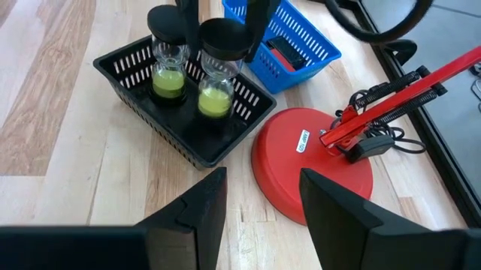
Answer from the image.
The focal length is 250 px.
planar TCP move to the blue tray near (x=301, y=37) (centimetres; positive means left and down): -8.3, -6.6
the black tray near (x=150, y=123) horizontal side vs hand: left
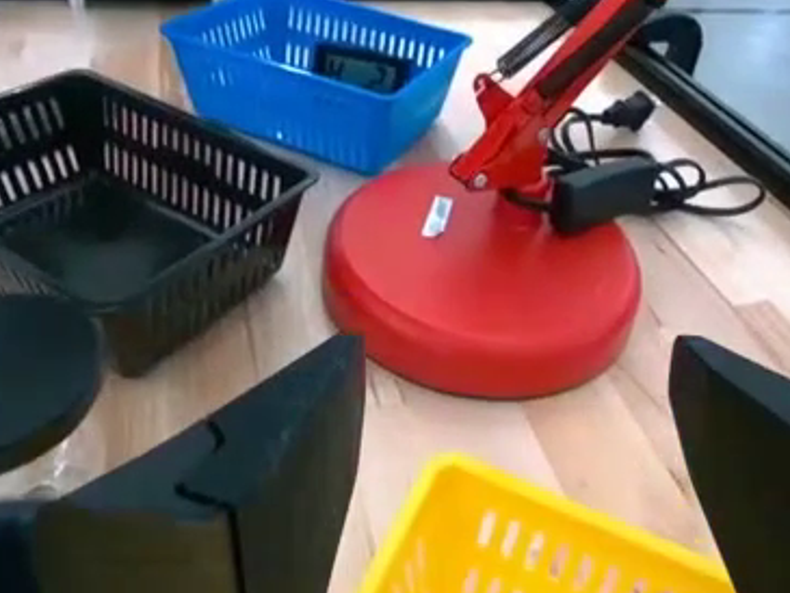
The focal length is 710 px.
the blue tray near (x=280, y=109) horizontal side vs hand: left
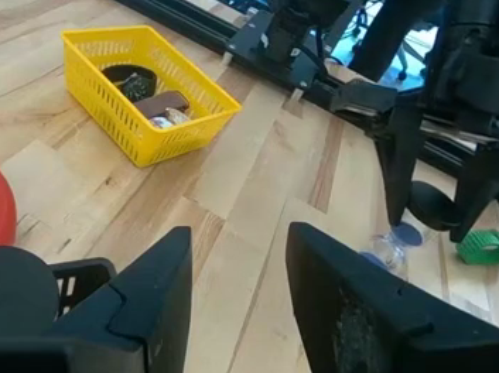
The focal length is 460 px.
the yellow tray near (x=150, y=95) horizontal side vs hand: left
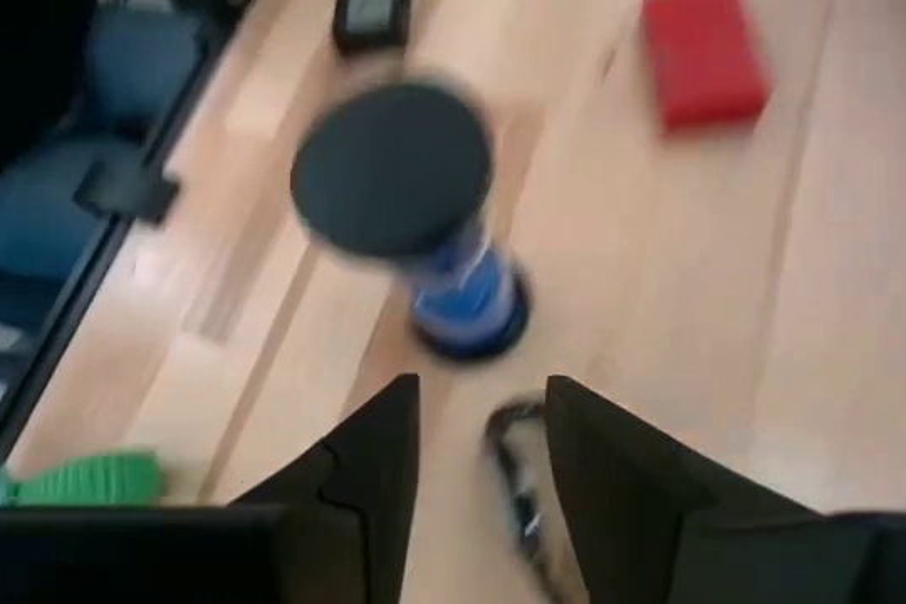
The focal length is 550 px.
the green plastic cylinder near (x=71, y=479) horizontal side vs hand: left
